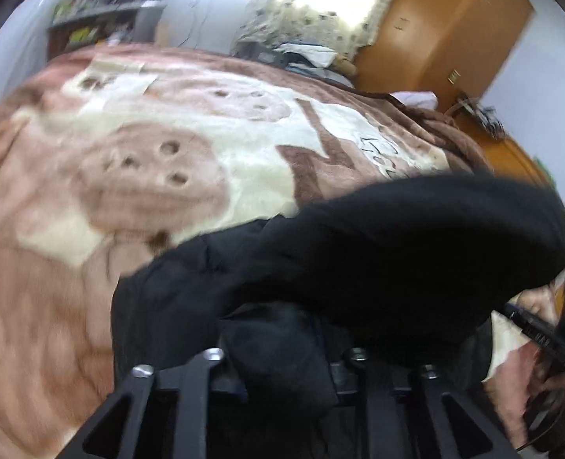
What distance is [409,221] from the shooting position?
70 millimetres

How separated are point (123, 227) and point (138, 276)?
0.368 feet

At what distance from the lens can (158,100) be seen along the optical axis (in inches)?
17.30

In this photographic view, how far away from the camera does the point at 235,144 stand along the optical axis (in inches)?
16.48

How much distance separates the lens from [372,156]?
621 millimetres

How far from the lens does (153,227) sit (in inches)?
10.14

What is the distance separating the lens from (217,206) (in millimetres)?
314

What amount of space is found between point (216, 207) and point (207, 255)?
109 millimetres

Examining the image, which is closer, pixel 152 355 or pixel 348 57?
pixel 152 355

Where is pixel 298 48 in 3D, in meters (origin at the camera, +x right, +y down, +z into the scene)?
(0.097, -1.205, 1.275)

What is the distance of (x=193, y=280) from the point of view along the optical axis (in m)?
0.163

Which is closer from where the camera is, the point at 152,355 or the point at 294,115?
the point at 152,355

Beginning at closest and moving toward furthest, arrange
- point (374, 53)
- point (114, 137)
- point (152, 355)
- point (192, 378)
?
point (192, 378), point (152, 355), point (114, 137), point (374, 53)

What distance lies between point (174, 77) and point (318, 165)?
49.0 centimetres

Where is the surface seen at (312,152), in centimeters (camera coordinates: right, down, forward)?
(6.3, -16.2, 49.0)

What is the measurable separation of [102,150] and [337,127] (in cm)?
60.1

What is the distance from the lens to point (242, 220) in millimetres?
317
